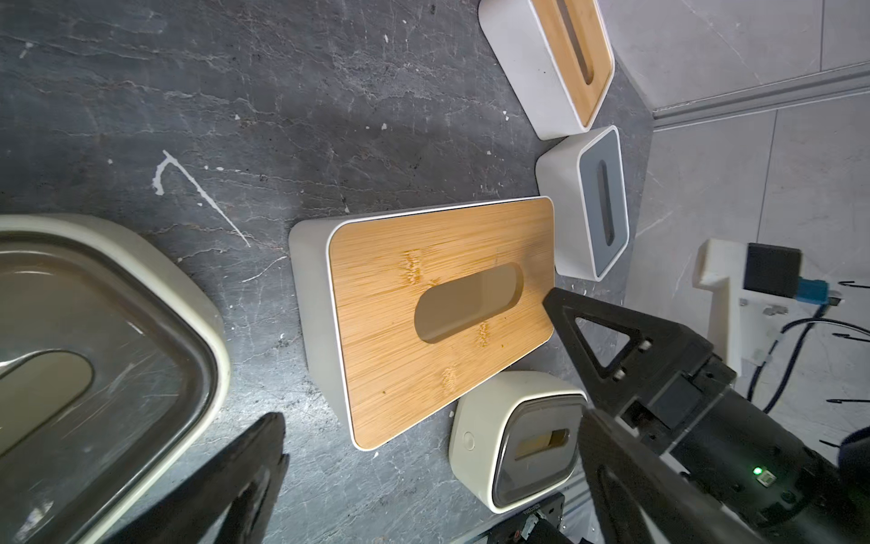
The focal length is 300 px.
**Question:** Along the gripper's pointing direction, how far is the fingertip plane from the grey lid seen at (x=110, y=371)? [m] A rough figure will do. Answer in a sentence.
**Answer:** Ignoring sideways offset, the grey lid seen at (x=110, y=371) is ahead of the fingertips along the approach axis by 0.03 metres.

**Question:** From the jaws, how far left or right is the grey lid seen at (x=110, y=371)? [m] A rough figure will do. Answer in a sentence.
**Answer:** The arm's lateral step to align the jaws with the grey lid seen at (x=110, y=371) is 0.14 metres left.

